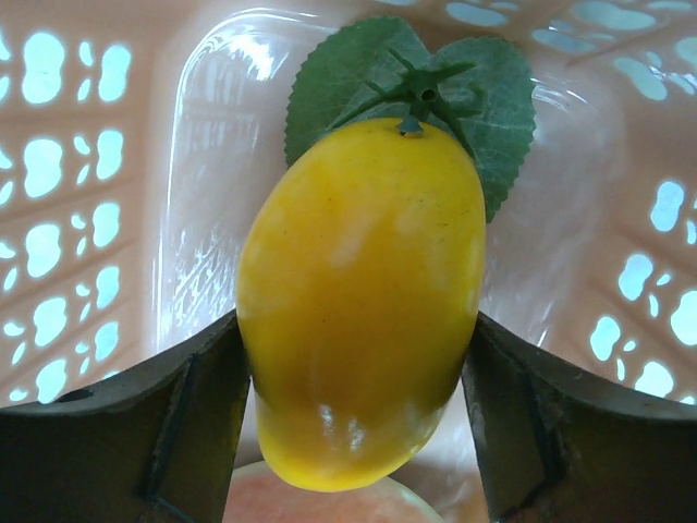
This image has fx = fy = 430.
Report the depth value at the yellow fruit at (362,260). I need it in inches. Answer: 3.8 inches
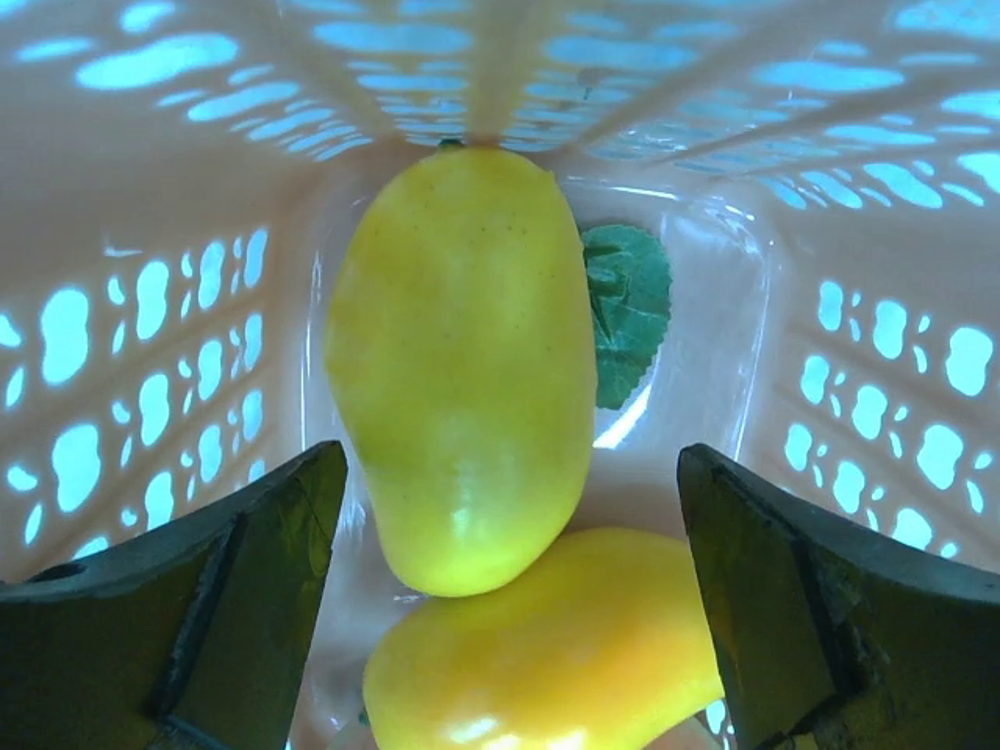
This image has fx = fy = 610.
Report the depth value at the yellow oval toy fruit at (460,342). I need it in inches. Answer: 5.2 inches
